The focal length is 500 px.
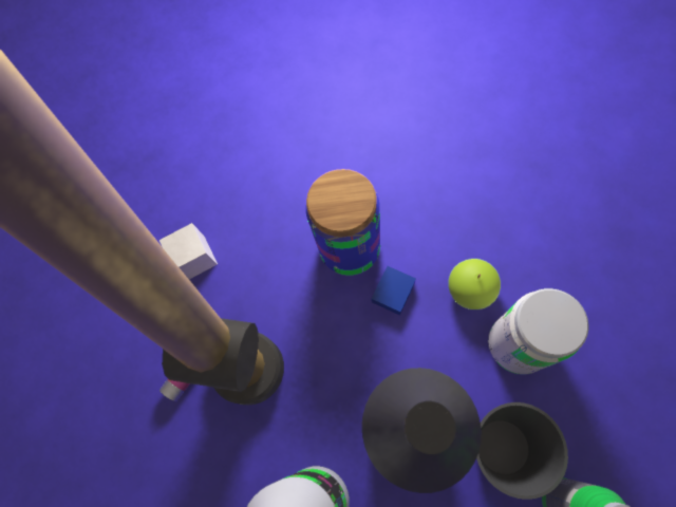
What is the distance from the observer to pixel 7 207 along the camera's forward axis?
20.8 cm

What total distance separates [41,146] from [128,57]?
0.71m

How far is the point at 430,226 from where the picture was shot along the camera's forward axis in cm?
67.2

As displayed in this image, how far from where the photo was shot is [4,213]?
0.693ft

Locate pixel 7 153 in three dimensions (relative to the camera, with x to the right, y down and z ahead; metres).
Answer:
(-0.125, -0.038, 0.189)

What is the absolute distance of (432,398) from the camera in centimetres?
33.1

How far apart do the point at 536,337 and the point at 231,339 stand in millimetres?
289

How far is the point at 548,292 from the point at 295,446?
1.106 feet

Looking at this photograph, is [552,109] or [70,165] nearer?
[70,165]

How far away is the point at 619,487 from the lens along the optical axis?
549 millimetres

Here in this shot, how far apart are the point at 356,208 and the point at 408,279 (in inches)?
5.70

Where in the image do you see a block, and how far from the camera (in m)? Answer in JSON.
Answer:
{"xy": [393, 289], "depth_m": 0.625}

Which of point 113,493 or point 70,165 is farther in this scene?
point 113,493

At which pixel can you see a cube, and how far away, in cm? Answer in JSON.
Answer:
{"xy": [189, 250], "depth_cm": 63.8}

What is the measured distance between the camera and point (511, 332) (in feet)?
1.65

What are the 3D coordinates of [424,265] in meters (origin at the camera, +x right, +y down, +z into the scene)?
(0.113, 0.016, 0.654)

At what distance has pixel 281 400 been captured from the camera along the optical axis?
0.61 m

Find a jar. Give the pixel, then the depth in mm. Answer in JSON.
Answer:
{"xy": [539, 332], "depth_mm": 482}

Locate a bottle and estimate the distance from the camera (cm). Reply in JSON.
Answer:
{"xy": [421, 430], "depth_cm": 29.6}

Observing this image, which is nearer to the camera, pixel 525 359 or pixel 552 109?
pixel 525 359

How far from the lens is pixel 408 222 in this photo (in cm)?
67.6
